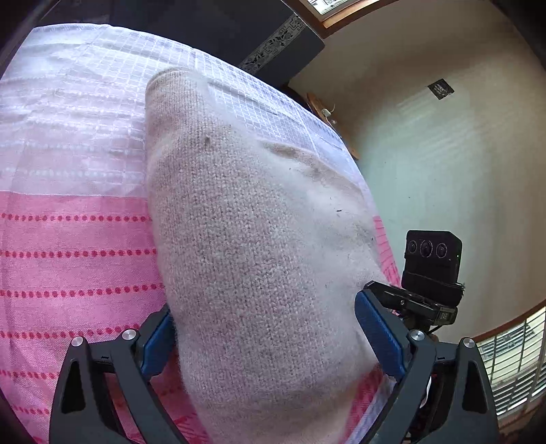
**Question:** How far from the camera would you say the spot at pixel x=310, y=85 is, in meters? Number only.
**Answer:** 1.23

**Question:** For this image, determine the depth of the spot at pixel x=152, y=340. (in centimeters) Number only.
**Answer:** 7

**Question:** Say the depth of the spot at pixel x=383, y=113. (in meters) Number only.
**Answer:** 1.26

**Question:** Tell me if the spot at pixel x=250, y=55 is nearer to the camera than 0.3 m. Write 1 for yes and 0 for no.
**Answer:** 0

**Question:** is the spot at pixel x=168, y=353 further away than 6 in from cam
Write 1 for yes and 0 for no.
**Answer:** 0

